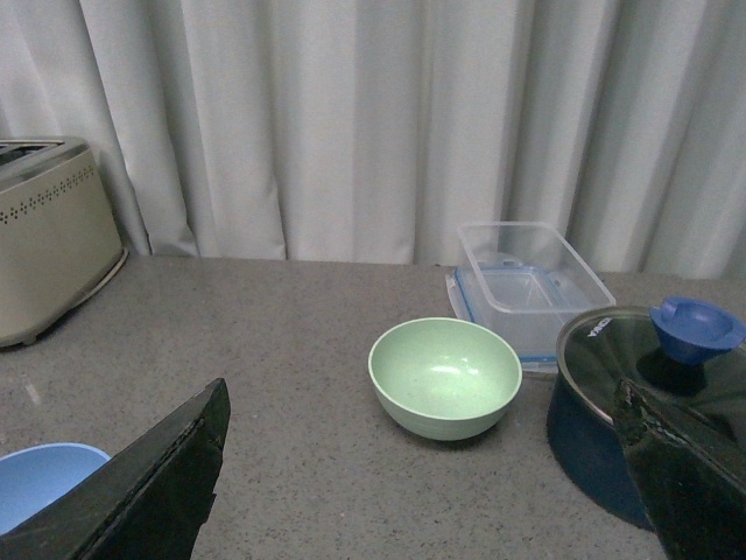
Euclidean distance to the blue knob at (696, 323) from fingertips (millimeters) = 326
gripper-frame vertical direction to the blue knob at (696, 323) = down
